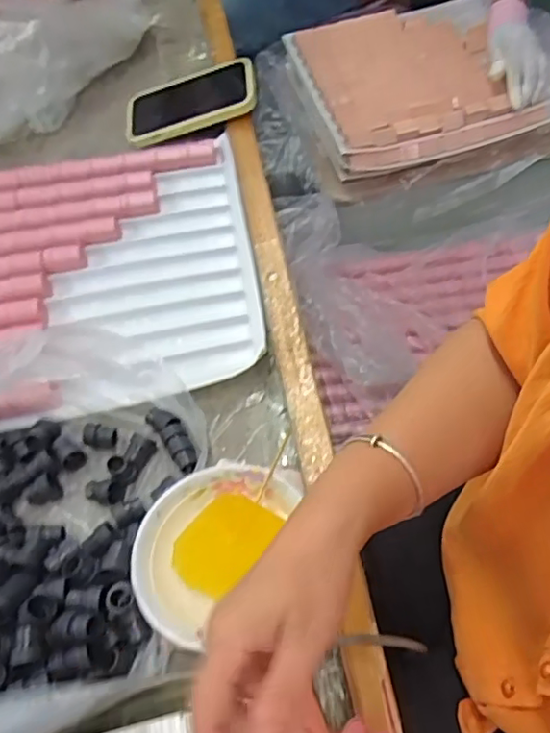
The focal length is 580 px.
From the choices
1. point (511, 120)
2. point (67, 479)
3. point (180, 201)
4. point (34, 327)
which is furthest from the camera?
point (511, 120)

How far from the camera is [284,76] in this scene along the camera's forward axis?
108.0cm

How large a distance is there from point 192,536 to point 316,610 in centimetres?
18.8

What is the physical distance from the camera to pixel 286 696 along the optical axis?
0.246 meters

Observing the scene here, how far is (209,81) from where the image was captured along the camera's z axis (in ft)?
2.458

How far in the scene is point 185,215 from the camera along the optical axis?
651 mm

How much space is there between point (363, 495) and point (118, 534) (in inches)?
9.79

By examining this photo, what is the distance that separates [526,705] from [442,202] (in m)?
0.830

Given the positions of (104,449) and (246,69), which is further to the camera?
(246,69)

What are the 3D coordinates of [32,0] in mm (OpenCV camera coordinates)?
(-250, -390, 745)

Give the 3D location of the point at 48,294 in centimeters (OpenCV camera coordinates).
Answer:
(-20.4, -6.1, 60.8)

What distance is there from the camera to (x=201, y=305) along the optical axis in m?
0.580

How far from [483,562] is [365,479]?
15.8 cm

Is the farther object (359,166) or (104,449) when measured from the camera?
(359,166)

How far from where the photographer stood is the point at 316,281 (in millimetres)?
816

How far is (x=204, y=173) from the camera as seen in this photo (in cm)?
67.9

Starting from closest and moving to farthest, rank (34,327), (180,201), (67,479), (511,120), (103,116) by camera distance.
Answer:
(67,479)
(34,327)
(180,201)
(103,116)
(511,120)

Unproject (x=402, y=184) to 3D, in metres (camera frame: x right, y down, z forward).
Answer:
(0.213, -0.280, 0.941)

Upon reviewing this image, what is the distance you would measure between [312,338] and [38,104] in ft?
1.324

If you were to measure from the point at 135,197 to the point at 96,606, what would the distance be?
41.9cm

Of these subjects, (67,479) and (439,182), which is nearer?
(67,479)

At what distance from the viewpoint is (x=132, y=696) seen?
15.24 inches

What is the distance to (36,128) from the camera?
0.758m
